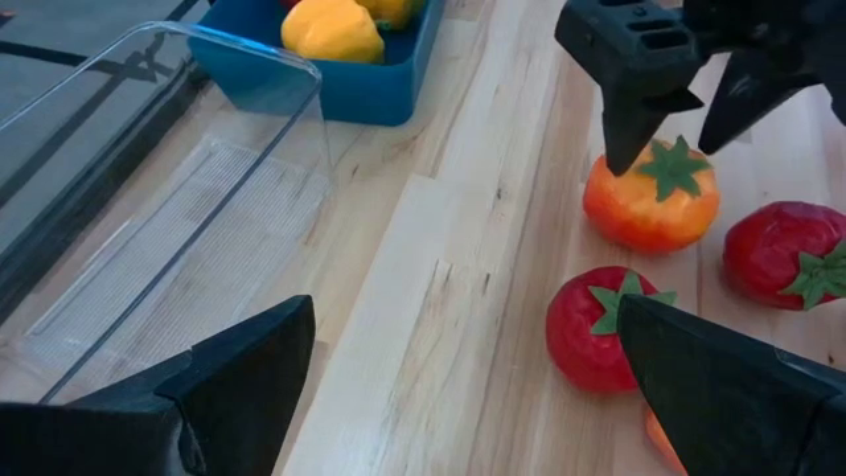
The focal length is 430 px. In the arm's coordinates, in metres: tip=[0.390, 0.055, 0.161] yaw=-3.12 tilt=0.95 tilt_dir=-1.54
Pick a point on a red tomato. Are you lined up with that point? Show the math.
Red tomato: at (602, 332)
Spot straight below the gripper: (450, 436)
Error right in the picture ≈ 0.075 m
Error up in the picture ≈ 0.036 m
Picture right, in the arm's axes = (cos(yaw), sin(yaw)) = (cos(-3.12), sin(-3.12)) = (-1.000, -0.022)
Picture up, in the arm's axes = (-sin(yaw), cos(yaw)) = (0.022, -1.000)
Move = error right × picture right + error up × picture up = 0.075 × (-1.000, -0.022) + 0.036 × (0.022, -1.000) = (-0.074, -0.038) m
New position = tip + move = (0.390, 0.055) + (-0.074, -0.038) = (0.316, 0.017) m
Distance to move = √((-0.074)² + (-0.038)²) = 0.083 m
Lined up (within 0.02 m)? 0.083 ≥ 0.02, so no
